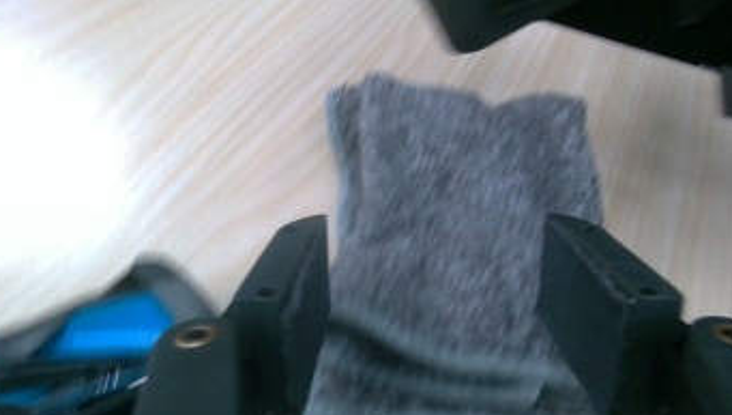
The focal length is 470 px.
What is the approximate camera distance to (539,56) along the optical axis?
26.1cm

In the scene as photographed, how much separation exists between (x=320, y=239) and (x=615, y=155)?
17.3 centimetres

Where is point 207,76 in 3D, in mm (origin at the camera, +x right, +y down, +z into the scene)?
(-80, -66, 243)

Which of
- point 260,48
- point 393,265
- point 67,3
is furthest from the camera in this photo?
point 67,3

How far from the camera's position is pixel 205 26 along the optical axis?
272 mm

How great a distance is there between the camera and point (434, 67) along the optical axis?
25.2 cm

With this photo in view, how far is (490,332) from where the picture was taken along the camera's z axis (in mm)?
135

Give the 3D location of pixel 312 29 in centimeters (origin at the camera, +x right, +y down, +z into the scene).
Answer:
(-3.0, -10.3, 27.4)

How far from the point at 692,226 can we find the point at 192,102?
0.756 feet

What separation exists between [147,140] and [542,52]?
212 mm

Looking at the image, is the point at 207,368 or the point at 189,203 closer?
the point at 207,368

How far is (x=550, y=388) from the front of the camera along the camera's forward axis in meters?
0.127

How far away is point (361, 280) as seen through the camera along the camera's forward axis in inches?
5.83

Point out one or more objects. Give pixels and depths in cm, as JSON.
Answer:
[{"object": "cloth", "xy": [451, 231], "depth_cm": 16.7}]

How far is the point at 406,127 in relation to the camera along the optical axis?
198mm

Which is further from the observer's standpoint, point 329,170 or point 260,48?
point 260,48

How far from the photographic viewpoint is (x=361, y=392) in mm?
135

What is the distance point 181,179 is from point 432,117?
109 mm
